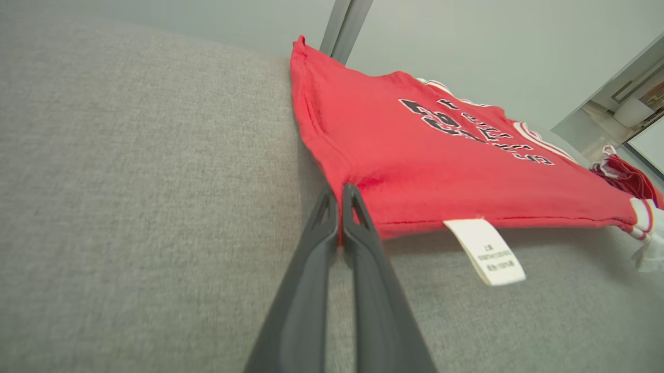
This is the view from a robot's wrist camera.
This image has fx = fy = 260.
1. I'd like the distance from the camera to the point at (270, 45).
0.553 meters
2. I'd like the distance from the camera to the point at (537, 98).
0.872 meters
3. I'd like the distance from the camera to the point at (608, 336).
0.187 meters
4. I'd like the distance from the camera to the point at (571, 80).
0.837 meters
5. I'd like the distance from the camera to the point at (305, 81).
0.235 meters
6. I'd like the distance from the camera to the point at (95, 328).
0.090 meters
